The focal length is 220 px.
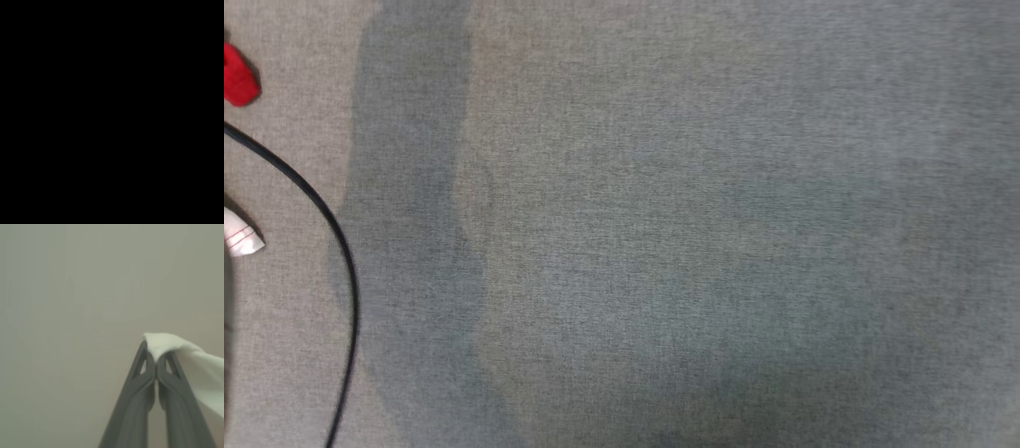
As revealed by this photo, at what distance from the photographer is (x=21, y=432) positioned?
1.197 ft

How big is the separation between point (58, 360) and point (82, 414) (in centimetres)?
9.7

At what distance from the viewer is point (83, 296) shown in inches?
13.27

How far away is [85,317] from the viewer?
0.342 metres

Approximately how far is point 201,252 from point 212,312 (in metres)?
0.104

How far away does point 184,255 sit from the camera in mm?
333

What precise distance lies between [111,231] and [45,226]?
3.50 inches

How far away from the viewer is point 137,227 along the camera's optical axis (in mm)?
324

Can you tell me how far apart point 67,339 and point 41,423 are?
138 millimetres

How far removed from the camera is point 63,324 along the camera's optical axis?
0.342 meters

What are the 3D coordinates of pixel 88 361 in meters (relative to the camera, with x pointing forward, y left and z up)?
(0.353, 0.034, -0.039)

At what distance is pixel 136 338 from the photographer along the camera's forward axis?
352 millimetres

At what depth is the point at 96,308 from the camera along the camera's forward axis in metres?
0.341

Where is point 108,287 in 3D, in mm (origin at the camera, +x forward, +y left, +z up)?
(337, 4, 74)

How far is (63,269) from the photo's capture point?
0.329 metres

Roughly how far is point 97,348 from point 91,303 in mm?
71

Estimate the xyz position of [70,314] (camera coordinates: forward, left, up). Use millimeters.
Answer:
(340, 59, 32)
